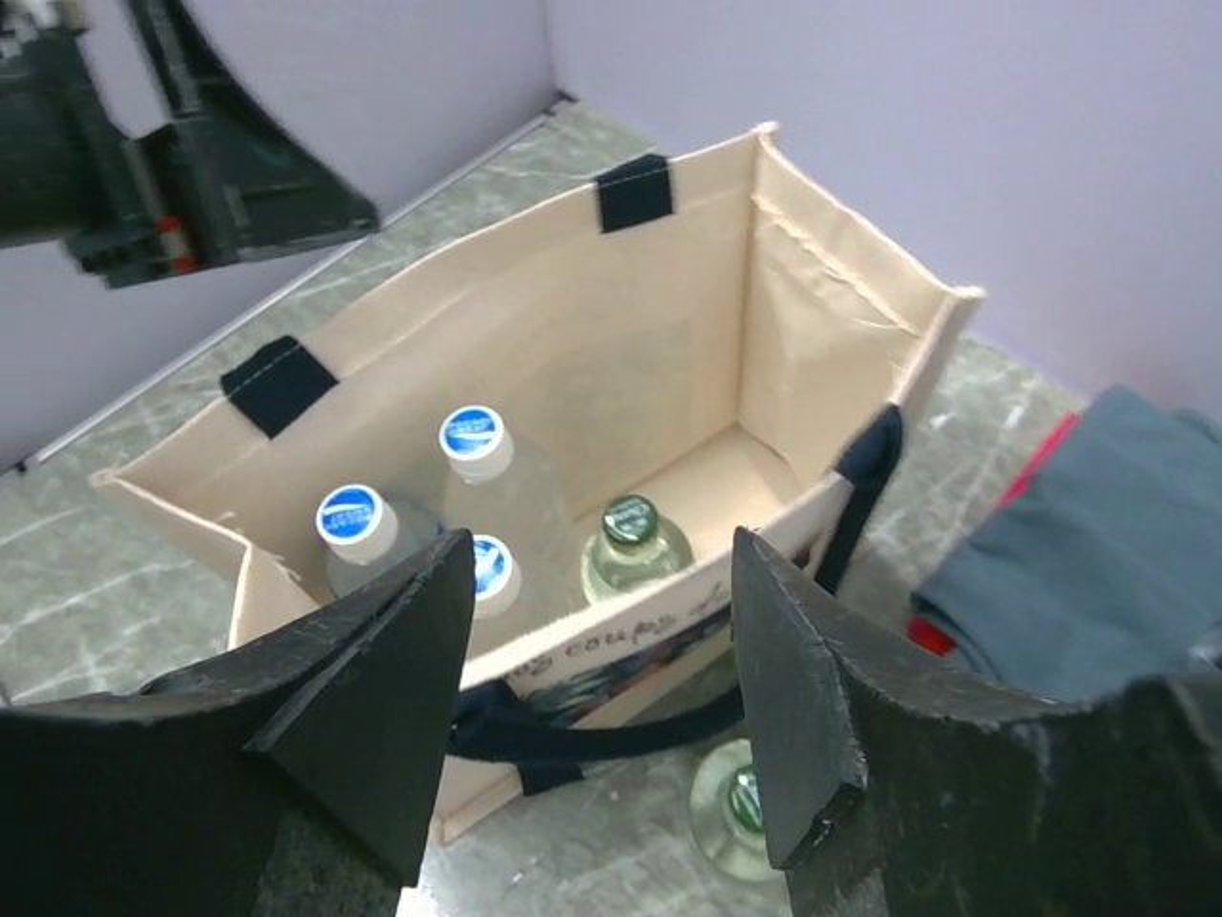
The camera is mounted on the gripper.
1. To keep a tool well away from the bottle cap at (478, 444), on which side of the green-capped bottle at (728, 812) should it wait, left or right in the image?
right
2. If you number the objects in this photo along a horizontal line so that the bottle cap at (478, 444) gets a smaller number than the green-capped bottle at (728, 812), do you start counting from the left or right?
left
